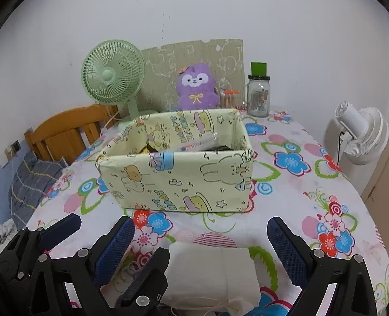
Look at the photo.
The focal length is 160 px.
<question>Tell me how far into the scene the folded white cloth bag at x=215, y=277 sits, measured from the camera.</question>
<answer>112 mm</answer>
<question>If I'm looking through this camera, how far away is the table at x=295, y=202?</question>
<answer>206 mm</answer>
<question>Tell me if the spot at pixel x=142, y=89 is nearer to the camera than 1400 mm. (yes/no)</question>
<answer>yes</answer>
